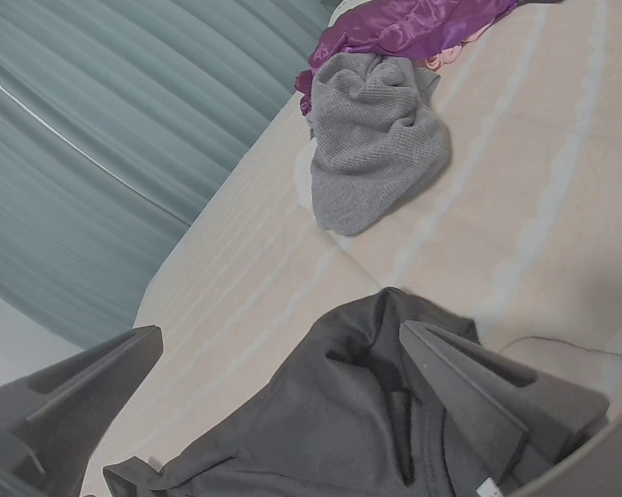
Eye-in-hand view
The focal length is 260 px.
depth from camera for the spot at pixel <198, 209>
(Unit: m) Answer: That's 1.467 m.
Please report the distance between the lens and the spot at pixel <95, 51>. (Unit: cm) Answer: I'd say 83.1 cm.
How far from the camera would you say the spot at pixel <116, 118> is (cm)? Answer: Around 105.8 cm.
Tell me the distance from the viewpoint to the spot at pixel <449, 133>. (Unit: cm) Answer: I'd estimate 22.8 cm.
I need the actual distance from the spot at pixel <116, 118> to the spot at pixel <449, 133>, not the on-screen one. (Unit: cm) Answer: ~155.8 cm
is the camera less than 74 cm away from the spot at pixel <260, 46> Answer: no
